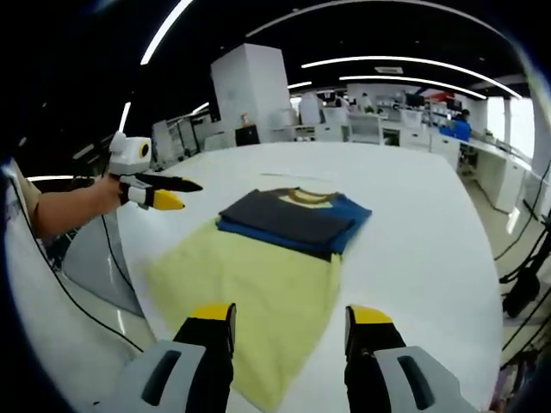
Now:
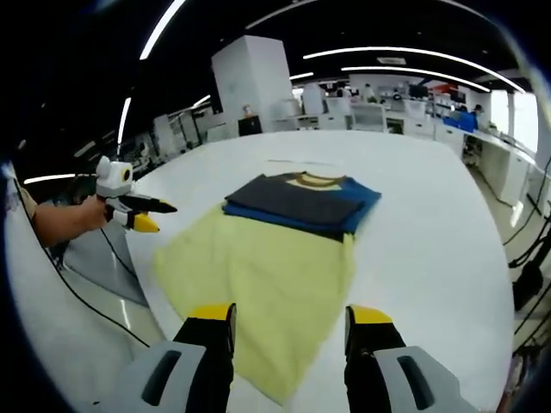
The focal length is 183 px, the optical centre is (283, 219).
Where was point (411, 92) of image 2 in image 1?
[408, 101]
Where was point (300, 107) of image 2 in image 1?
[297, 117]
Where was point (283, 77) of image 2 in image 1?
[281, 86]
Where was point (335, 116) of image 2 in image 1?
[331, 126]
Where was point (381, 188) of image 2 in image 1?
[372, 204]
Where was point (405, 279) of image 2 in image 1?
[390, 298]
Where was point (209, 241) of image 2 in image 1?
[203, 256]
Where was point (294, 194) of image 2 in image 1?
[285, 212]
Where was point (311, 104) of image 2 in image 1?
[308, 114]
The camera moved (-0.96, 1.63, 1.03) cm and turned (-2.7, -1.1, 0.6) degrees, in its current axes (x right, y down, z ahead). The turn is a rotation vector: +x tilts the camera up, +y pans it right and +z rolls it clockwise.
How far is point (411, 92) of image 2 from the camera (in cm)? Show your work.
Same point in image 1: (408, 101)
Lens distortion: too large to triangulate
Estimated depth ≈ 343.3 cm
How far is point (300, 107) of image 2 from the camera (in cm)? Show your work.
Same point in image 1: (297, 117)
Lens distortion: too large to triangulate
Estimated depth ≈ 259.0 cm
